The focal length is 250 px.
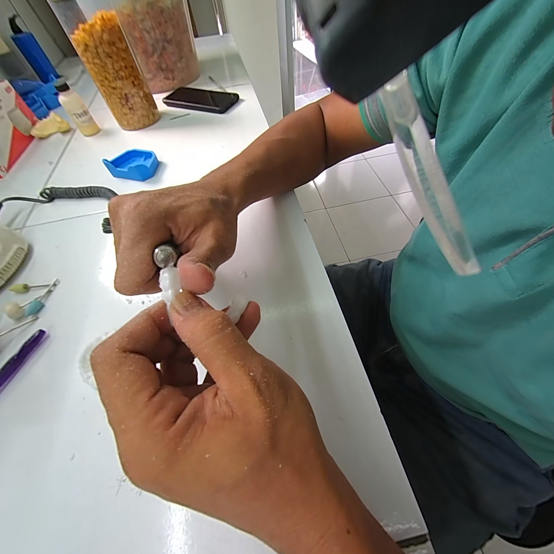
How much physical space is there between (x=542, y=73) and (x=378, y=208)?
1.466 metres

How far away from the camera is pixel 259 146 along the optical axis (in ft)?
0.932

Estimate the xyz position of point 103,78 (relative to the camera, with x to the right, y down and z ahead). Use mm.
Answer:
(-306, -352, 439)

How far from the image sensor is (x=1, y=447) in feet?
0.678

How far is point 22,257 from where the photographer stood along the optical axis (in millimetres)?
318

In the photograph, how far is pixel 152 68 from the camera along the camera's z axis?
0.579m

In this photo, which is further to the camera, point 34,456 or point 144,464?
point 34,456

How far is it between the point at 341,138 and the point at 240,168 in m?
0.169

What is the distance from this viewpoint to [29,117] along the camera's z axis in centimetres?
52.3

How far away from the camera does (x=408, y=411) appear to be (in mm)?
396

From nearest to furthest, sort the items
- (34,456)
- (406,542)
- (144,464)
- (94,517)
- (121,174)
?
(144,464) → (406,542) → (94,517) → (34,456) → (121,174)

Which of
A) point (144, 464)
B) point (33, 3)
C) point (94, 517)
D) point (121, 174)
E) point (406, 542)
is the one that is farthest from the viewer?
point (33, 3)

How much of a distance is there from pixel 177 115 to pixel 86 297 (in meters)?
0.450

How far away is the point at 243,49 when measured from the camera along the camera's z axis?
3.933 ft

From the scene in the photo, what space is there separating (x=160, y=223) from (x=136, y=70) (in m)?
0.481

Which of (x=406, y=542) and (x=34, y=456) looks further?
(x=34, y=456)

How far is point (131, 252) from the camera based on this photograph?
0.526 feet

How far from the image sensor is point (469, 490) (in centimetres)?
32.3

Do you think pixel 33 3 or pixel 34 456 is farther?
pixel 33 3

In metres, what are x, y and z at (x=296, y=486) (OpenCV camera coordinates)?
(0.008, 0.091, 0.108)

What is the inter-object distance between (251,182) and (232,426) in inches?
8.37

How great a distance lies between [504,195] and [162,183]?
0.441m

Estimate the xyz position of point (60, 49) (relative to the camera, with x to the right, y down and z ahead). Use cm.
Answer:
(-72.5, -76.1, 83.0)
